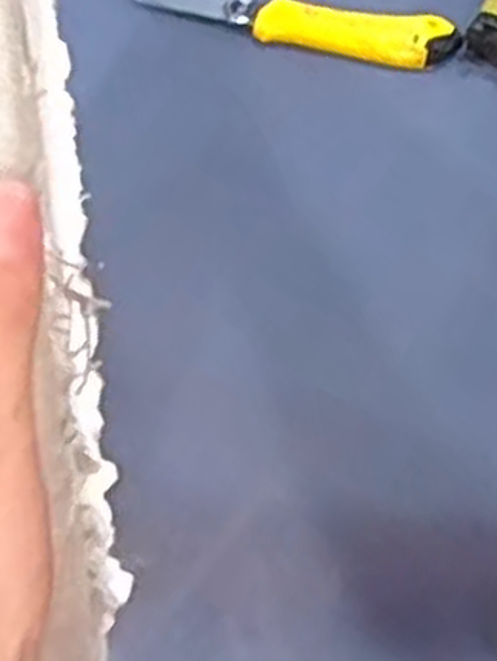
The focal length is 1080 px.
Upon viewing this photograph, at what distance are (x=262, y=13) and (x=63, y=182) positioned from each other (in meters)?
0.182

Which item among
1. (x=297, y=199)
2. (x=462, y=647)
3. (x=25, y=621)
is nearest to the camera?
(x=25, y=621)

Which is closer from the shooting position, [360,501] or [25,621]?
[25,621]

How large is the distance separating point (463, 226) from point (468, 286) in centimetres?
4.0

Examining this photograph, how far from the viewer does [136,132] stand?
671mm

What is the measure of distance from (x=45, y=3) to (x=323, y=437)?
0.967 ft

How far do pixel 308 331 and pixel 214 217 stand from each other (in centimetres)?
9.1

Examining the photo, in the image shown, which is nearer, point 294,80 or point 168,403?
point 168,403

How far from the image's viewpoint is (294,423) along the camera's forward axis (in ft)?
2.039

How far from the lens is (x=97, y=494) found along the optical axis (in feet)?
1.838

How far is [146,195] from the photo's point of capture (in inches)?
25.70

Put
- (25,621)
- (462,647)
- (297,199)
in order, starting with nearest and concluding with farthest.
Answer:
1. (25,621)
2. (462,647)
3. (297,199)

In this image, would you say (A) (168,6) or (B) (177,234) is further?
(A) (168,6)

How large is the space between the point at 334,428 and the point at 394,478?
44 mm

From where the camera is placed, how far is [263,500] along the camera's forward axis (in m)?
0.616

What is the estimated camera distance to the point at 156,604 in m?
0.609

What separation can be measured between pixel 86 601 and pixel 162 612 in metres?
0.262

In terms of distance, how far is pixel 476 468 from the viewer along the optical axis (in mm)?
615

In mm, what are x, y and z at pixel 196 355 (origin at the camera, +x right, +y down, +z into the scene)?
(-29, 14, 626)

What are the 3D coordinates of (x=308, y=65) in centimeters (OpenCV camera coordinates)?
(3.9, -17.5, 70.0)

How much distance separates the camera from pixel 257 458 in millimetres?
619

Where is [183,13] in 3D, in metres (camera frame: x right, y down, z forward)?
(-0.044, -0.215, 0.717)

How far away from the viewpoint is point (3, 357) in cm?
26.7
